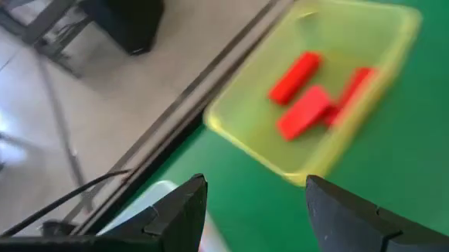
Query: What forward distance along the gripper's axis separates the fingertips from the red block at (304, 66) (centimeters)? Format: JSON
Result: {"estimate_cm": 21.4}
Query: Compute the lateral displacement of the red block at (304, 66) from the center of the fingertips. Give it in centimeters. Format: JSON Positive means right.
Result: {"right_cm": 7.3}
Query: what move, relative to the hand itself, reaches the yellow bin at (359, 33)
Give it in centimeters. Format: JSON Use signs: + is right and up and forward.
Result: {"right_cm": 12.3, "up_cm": 7.3, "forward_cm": 19.1}
